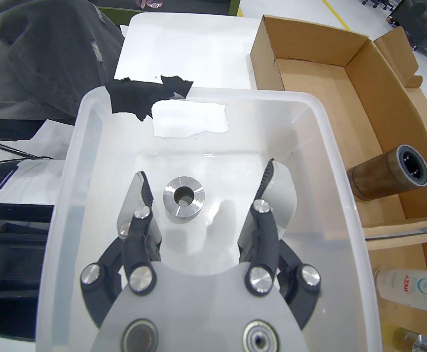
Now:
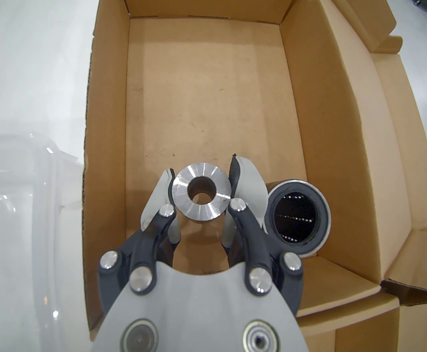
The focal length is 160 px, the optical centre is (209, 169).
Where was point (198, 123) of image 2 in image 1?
hidden
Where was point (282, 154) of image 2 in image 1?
[368, 147]
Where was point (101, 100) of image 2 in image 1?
hidden
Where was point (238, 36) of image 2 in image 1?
[322, 72]
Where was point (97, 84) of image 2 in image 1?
[280, 87]
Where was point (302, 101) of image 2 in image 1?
[374, 113]
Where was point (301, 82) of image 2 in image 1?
[371, 101]
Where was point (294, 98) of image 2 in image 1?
[365, 112]
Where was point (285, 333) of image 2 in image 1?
on the gripper
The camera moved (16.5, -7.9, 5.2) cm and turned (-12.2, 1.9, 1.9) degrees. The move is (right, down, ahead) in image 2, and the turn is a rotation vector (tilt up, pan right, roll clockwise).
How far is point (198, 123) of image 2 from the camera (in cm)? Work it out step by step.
In image 1: hidden, so can't triangulate
Depth by eye ~ 17.9 cm
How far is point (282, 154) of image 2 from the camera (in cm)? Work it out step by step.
In image 1: (368, 147)
Lens distortion: too large to triangulate
Depth by eye ~ 18.3 cm
